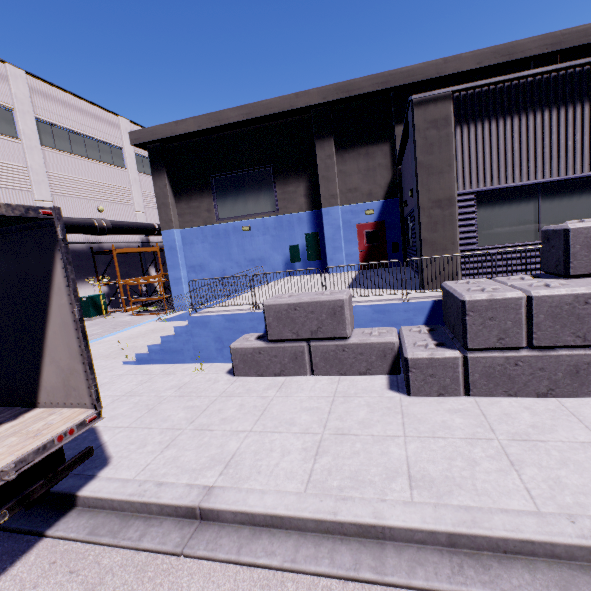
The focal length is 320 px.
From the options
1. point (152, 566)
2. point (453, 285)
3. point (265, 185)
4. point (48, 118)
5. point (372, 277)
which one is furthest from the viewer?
point (48, 118)

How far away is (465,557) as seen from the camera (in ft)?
10.1

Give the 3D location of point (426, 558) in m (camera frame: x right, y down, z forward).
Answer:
(1.29, 2.59, 3.14)

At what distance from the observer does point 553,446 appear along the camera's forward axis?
414cm

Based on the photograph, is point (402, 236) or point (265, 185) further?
point (265, 185)

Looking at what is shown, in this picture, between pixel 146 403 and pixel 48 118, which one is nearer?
pixel 146 403

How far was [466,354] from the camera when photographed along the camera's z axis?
5.55 metres

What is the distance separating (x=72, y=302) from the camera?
4.26m

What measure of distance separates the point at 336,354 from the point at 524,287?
3.81 metres

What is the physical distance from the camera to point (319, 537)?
139 inches

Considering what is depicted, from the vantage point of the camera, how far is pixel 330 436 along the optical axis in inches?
197

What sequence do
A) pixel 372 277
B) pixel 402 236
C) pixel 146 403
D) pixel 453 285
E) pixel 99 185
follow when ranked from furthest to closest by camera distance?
pixel 99 185
pixel 402 236
pixel 372 277
pixel 146 403
pixel 453 285

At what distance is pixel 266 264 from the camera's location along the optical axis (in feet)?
62.0

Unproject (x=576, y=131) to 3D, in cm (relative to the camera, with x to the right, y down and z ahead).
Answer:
(682, -397, 750)

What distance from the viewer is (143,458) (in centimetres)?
508

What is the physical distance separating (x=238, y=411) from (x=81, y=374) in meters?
2.75

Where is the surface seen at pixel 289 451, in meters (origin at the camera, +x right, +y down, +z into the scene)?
(-0.08, 2.31, 4.77)

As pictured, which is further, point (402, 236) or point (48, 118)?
point (48, 118)

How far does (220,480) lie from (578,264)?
7.02 meters

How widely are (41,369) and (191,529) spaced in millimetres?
3049

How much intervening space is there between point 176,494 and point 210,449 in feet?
3.11

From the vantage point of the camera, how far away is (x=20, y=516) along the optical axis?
4465 millimetres

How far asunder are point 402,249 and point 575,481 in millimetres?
13775
